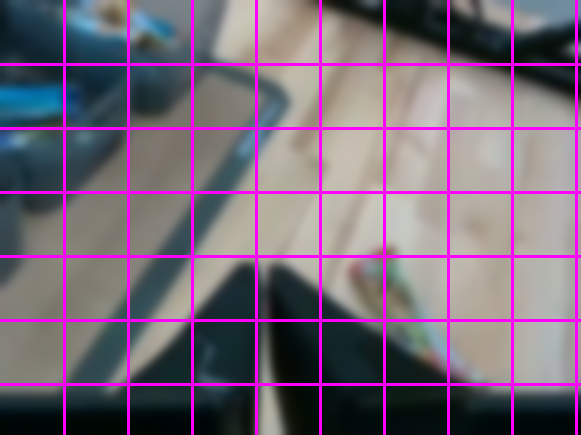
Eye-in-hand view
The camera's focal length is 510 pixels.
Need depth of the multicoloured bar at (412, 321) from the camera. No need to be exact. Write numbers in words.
thirty-eight centimetres

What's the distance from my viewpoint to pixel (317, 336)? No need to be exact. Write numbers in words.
seven centimetres

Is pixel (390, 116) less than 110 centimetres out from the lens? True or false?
true

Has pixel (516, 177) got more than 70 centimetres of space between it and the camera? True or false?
false

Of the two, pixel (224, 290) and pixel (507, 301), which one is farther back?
pixel (507, 301)

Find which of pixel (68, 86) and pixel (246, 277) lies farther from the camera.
pixel (68, 86)

